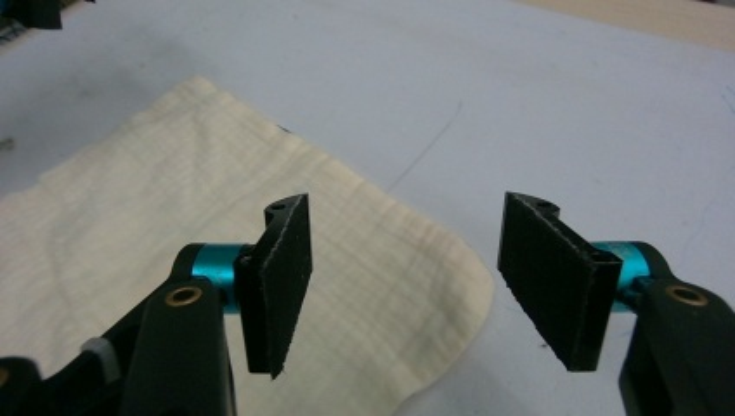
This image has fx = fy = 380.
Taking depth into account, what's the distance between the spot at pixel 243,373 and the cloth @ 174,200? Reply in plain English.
Approximately 124 mm.
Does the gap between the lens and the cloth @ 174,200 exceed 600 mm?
nope
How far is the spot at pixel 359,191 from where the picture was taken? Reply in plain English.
Estimated at 213 mm.
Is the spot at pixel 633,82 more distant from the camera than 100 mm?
yep
